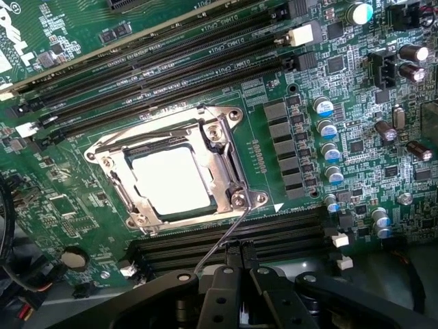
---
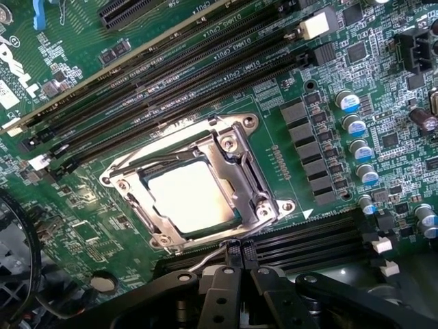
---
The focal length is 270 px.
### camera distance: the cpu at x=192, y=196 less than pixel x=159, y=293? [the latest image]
no

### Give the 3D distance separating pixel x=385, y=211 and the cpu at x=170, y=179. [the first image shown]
About 13.2 centimetres, straight-line.

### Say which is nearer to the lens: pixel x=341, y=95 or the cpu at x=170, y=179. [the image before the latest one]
Closer: pixel x=341, y=95

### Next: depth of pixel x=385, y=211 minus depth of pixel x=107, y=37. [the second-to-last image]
3.1 centimetres, approximately.

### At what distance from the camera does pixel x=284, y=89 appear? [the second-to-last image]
Depth: 13.5 centimetres.

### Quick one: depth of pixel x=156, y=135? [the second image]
Somewhere near 14.3 centimetres.

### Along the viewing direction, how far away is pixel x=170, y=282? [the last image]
The depth is 9.4 centimetres.

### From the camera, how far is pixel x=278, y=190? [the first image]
Close to 16.5 centimetres.

